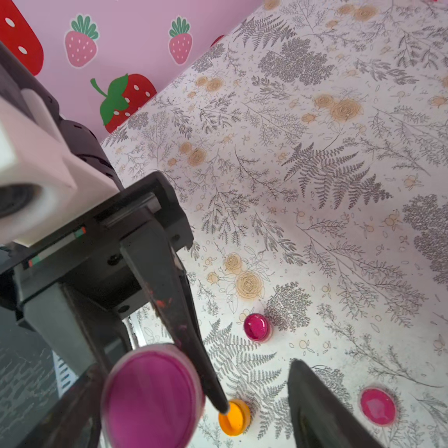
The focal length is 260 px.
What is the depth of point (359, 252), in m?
0.346
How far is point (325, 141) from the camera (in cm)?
42.9
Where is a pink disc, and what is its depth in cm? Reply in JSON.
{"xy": [377, 404], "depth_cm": 27.4}
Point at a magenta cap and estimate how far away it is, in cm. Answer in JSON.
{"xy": [258, 327], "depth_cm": 33.3}
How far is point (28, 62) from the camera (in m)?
0.554
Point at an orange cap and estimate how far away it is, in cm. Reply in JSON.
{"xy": [234, 422], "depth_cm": 30.5}
